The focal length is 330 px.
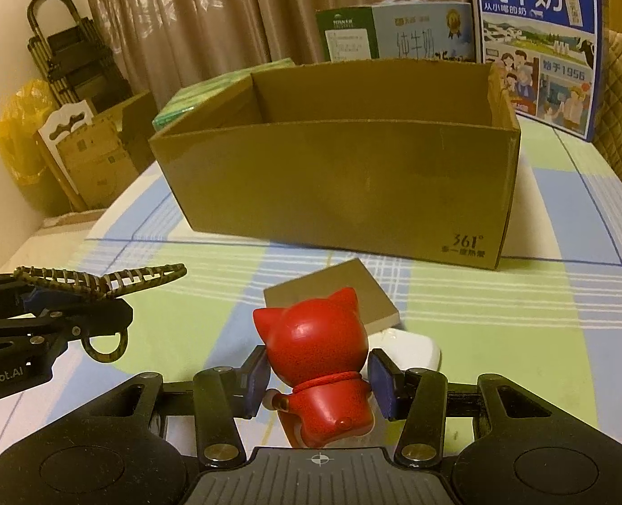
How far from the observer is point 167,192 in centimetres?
49.3

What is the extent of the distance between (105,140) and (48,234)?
599 mm

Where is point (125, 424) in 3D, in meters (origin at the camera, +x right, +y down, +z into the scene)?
(-0.041, 0.037, 0.058)

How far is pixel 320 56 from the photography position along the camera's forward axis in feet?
4.245

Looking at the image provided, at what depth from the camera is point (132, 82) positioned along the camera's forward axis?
62.78 inches

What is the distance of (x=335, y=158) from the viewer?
9.62 inches

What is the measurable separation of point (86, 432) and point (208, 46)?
68.65 inches

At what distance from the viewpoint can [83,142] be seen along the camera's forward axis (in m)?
1.031

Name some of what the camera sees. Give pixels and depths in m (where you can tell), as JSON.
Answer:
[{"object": "flat beige square box", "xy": [360, 289]}, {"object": "red cat figurine", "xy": [320, 359], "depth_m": 0.117}]

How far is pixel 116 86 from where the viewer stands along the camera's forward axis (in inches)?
62.03

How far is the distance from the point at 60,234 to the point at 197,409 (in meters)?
1.516

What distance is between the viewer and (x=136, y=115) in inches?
41.13

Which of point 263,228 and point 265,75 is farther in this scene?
point 265,75

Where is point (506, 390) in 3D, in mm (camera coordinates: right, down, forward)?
(52, 36, 73)

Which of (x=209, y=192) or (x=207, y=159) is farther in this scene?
(x=209, y=192)

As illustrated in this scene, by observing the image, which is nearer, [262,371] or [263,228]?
[262,371]

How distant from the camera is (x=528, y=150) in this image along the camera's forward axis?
393 mm

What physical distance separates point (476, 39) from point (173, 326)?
63.9 cm
